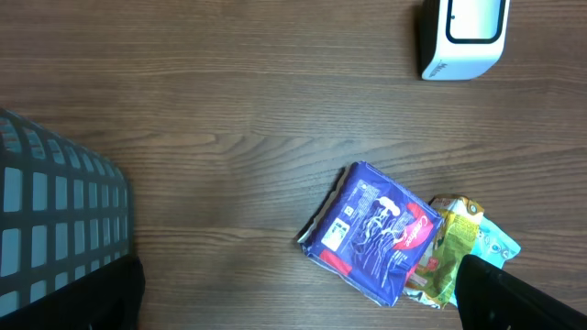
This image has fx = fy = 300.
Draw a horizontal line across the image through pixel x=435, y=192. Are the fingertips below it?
Yes.

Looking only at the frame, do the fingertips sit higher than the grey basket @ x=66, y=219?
No.

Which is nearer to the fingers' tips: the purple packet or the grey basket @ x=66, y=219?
The grey basket.

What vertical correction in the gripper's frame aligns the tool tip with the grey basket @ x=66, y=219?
Down: 2.6 inches.

